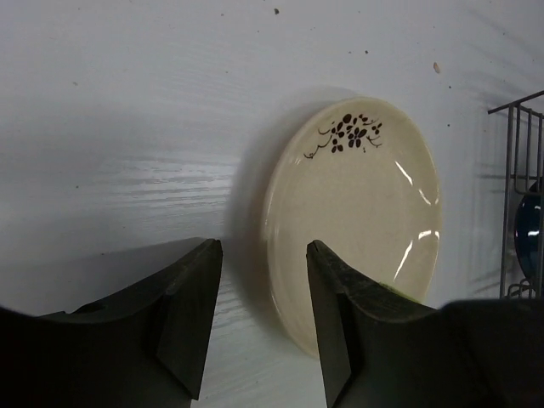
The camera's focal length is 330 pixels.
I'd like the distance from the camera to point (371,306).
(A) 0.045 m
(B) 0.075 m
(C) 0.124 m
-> (B)
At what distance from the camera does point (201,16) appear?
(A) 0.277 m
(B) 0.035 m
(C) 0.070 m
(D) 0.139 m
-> (D)
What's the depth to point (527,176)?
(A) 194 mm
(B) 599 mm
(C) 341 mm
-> (C)
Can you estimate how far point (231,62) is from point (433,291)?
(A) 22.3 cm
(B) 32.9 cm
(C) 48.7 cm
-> (A)
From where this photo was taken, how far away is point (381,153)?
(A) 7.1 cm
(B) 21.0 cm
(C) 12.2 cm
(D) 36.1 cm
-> (B)
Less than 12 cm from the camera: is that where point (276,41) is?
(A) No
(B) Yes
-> (A)
